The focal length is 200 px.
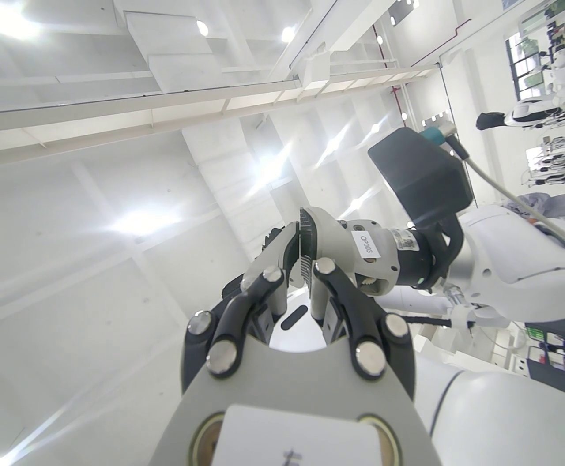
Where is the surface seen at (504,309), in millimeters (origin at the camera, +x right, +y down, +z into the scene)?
(221, 99, 212)

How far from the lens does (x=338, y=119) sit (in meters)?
4.25

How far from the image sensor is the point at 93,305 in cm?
194.1

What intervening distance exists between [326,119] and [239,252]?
3.13 m

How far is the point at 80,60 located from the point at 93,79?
416mm

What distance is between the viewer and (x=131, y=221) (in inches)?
83.91

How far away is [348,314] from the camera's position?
0.07 m

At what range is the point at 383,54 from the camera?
4888mm

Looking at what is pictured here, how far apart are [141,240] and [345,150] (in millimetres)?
3816

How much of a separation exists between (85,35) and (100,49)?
16.2 centimetres

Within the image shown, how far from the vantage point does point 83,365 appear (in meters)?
1.83

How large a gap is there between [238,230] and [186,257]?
0.71 metres

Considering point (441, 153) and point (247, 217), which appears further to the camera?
point (247, 217)

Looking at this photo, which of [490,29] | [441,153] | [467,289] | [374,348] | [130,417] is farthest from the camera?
[490,29]

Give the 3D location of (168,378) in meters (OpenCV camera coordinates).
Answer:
(-1.434, 1.766, 2.162)

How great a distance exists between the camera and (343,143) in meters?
4.24

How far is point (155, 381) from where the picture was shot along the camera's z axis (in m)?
2.11

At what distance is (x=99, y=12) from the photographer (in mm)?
2211

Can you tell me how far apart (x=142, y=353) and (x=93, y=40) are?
3559 mm

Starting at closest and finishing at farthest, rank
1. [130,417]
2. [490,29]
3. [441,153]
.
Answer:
[441,153]
[130,417]
[490,29]

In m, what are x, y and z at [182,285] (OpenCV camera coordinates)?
(-1.429, 0.828, 2.395)

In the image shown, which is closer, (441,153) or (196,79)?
(441,153)
